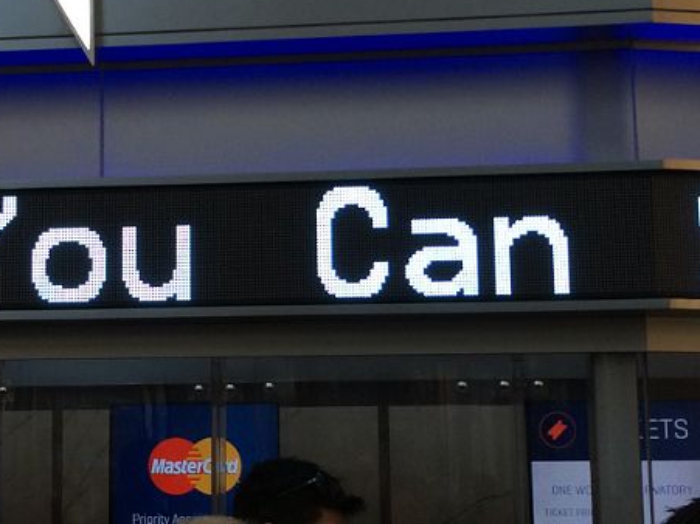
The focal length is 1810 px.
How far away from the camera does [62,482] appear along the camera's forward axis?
719 centimetres

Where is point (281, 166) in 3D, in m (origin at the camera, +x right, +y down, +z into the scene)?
(-0.27, -0.38, 7.17)

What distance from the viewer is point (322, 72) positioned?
724 centimetres

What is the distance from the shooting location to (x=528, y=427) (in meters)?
7.05

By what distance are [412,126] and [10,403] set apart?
76.3 inches

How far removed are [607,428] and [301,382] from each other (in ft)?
3.81

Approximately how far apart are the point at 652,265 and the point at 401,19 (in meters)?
1.32

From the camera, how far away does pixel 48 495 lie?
23.6 feet

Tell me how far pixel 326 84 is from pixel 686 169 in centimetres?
146

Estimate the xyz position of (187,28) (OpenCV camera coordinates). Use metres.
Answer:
(-0.62, -0.90, 6.92)

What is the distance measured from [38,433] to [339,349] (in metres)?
1.28

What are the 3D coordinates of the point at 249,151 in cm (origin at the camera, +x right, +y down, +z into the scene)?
(-40, -44, 720)

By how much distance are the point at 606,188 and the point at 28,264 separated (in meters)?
2.15

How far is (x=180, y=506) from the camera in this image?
7183 mm

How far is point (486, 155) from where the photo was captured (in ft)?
23.5

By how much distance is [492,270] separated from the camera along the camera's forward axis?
6.68 m

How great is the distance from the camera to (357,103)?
722cm

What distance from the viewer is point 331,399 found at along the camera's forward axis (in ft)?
23.2
